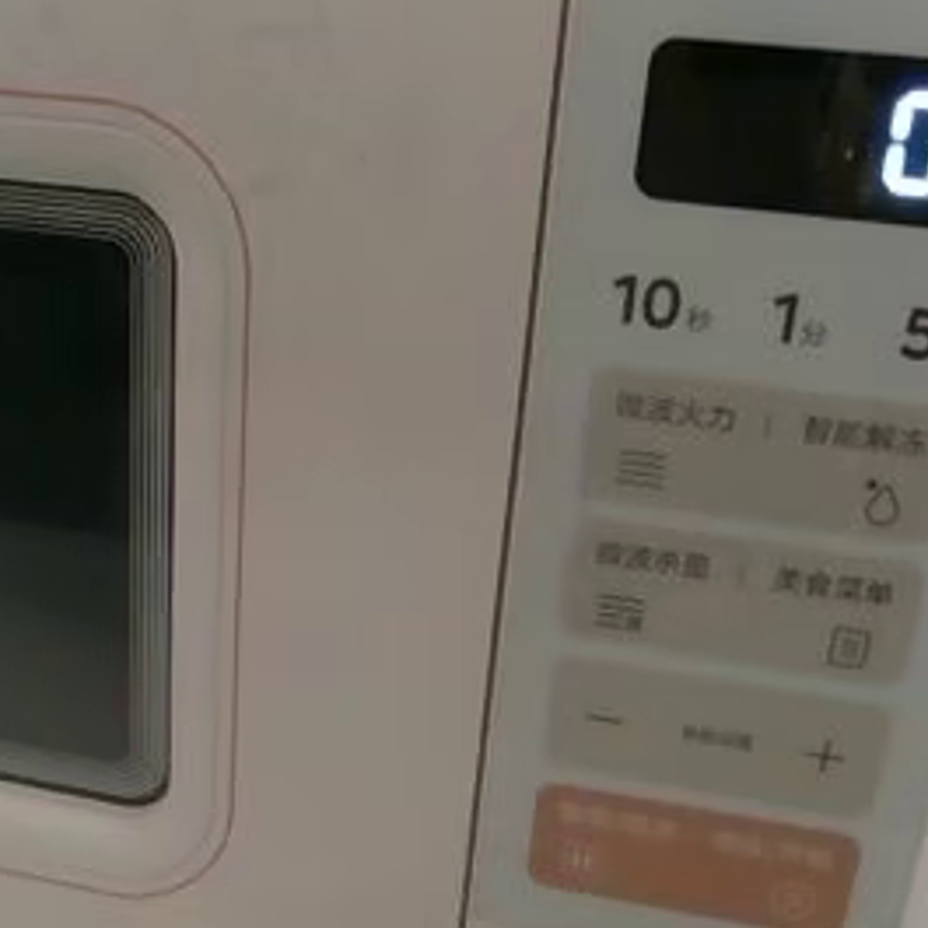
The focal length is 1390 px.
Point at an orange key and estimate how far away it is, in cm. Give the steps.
Position in the image: (691, 866)
Endpoints: (534, 829), (847, 889)
Size in the image = sqrt((847 - 534)**2 + (889 - 829)**2) = 319 px
Real size ~ 5.7 cm
Depth = focal length * real size / size in the image = 1390 * 5.7 / 319 = 24.8 cm
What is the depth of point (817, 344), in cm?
21.6
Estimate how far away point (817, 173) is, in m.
0.207
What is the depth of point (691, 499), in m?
0.230
